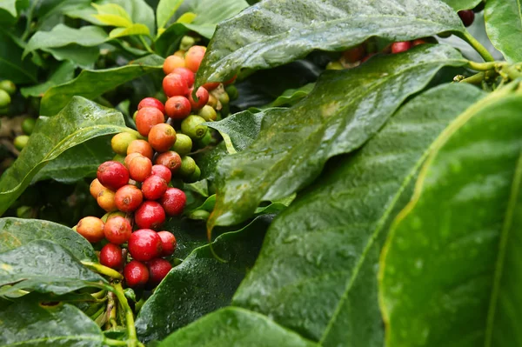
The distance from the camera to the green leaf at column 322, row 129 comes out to 32.0 centimetres.
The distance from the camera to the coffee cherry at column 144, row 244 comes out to 36.9 centimetres.
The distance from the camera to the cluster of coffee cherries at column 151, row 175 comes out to 39.4 centimetres.
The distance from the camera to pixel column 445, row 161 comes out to 26.4 centimetres.
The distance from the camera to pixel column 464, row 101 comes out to 30.3 centimetres.
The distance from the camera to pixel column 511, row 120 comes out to 26.8 centimetres.
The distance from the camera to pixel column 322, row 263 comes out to 29.6 centimetres.
